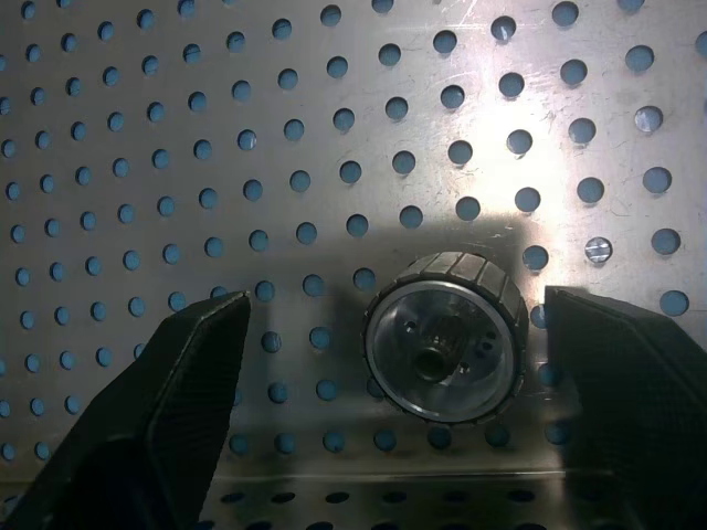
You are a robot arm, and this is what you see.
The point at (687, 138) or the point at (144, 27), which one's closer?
the point at (687, 138)
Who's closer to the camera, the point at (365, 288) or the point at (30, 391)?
the point at (365, 288)
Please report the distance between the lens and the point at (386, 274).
11.8 centimetres
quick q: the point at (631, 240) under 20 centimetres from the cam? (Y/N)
Y
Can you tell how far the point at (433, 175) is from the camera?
11.4 centimetres
